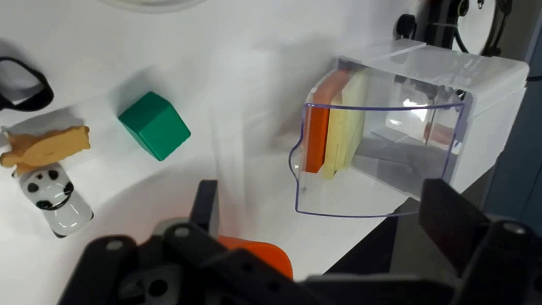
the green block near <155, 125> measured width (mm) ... 42
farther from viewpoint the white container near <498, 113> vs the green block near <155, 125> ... white container
